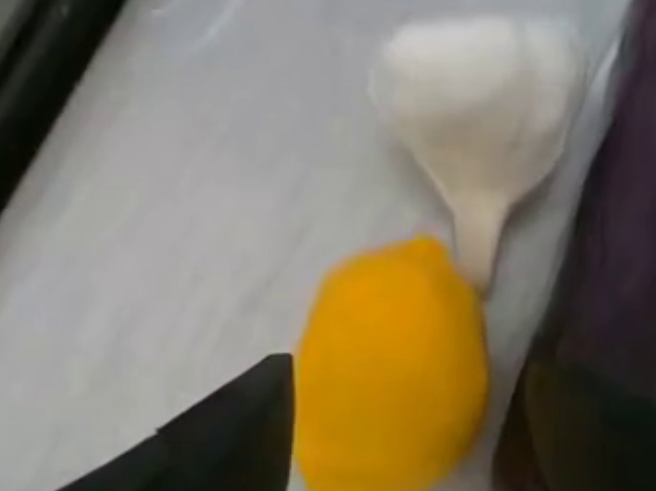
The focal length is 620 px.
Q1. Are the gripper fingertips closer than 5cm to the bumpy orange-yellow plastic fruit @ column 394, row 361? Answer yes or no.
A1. yes

